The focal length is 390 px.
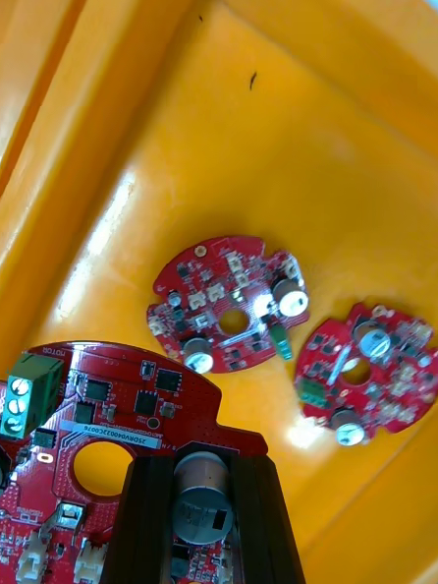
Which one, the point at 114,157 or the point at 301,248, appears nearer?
the point at 114,157

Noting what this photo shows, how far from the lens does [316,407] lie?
0.26 metres

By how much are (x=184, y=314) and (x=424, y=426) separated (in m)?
0.19

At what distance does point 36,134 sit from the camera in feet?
0.44

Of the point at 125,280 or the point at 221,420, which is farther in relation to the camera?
the point at 221,420

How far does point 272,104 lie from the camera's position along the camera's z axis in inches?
7.71

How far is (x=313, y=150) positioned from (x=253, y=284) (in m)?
0.08

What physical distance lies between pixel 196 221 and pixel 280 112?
7.1 cm

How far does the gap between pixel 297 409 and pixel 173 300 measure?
12.0 cm

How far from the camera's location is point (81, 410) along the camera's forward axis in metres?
0.11

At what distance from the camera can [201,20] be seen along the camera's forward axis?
0.18 metres

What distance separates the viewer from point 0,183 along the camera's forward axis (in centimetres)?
14.1

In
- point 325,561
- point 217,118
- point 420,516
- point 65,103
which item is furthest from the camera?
point 325,561

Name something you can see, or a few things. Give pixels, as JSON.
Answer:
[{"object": "circuit board", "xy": [124, 412]}]

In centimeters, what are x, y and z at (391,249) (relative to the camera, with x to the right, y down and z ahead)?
(10.0, -2.5, 22.8)

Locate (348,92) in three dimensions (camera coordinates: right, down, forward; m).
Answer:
(0.065, -0.101, 0.195)

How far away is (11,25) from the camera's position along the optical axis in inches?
4.83

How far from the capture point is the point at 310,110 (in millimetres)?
198
